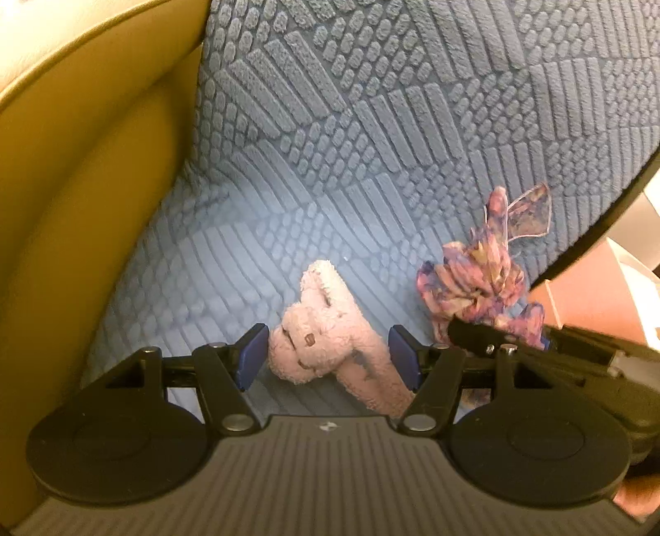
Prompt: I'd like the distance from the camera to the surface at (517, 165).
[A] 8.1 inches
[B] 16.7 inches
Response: [A] 8.1 inches

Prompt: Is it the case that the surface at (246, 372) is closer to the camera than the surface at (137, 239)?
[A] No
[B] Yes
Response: [B] Yes

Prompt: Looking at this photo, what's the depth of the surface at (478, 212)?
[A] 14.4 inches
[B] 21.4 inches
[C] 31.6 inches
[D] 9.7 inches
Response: [D] 9.7 inches

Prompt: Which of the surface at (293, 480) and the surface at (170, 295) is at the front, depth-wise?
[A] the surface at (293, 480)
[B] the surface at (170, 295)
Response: [A] the surface at (293, 480)

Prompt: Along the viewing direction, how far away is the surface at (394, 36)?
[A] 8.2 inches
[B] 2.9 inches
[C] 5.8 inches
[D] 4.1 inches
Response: [C] 5.8 inches

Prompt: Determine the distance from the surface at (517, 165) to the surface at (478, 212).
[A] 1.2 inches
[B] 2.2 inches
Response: [B] 2.2 inches

